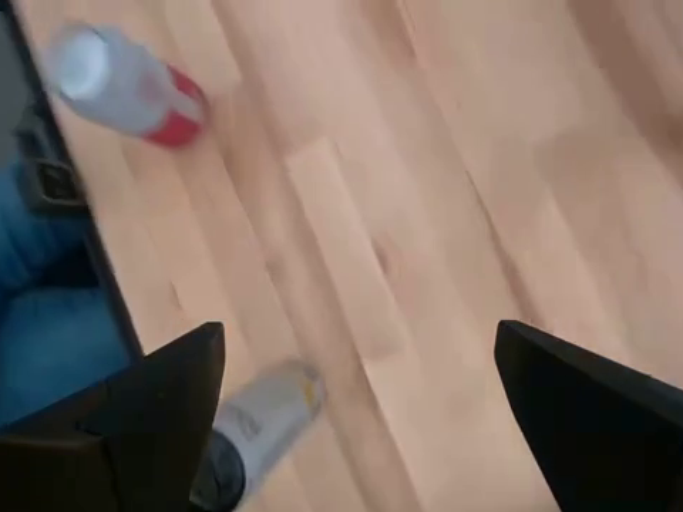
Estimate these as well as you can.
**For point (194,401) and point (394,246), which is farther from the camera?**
point (394,246)

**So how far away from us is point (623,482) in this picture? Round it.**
0.07 meters

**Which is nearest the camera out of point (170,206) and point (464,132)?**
point (464,132)

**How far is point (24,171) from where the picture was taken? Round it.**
0.39 meters

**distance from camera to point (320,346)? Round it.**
0.39 meters

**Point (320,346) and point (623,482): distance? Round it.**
0.33 meters

